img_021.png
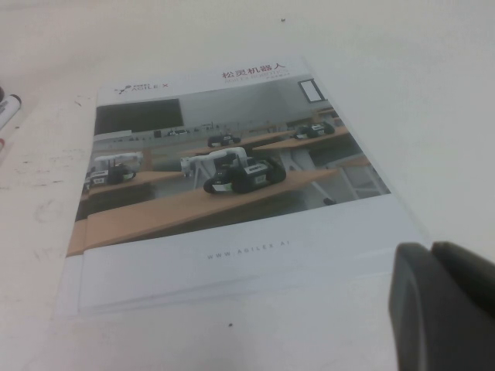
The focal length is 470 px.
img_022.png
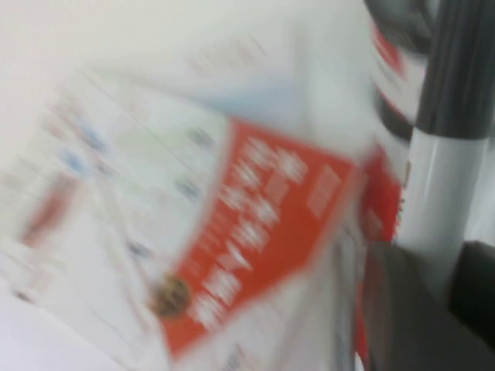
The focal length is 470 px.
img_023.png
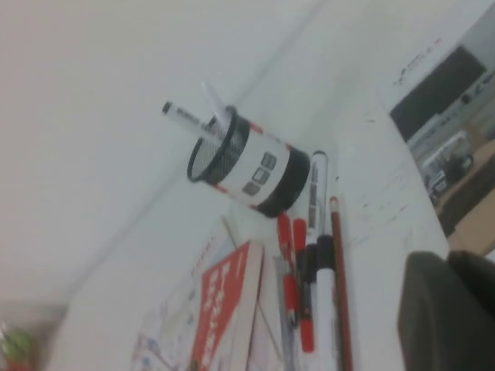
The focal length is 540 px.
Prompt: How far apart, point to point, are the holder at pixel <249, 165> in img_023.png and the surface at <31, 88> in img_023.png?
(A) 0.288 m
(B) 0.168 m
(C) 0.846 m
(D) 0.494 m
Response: D

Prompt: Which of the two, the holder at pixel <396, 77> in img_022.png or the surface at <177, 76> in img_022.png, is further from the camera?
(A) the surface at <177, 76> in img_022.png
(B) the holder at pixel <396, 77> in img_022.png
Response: A

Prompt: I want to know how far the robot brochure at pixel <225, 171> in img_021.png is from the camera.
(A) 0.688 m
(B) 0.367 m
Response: B

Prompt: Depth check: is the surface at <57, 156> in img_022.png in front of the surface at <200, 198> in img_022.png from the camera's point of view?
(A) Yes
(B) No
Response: B

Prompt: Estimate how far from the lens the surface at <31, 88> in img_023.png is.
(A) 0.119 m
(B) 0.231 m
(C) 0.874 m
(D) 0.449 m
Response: C

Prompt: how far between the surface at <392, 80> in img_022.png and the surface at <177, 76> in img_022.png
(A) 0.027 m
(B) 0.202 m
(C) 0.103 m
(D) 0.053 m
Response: B

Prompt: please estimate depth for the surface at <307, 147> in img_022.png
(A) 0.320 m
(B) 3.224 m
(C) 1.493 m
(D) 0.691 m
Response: A

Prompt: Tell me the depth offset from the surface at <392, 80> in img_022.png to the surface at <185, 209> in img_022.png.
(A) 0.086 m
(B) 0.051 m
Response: B

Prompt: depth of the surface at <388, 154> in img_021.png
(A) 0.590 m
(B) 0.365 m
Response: B

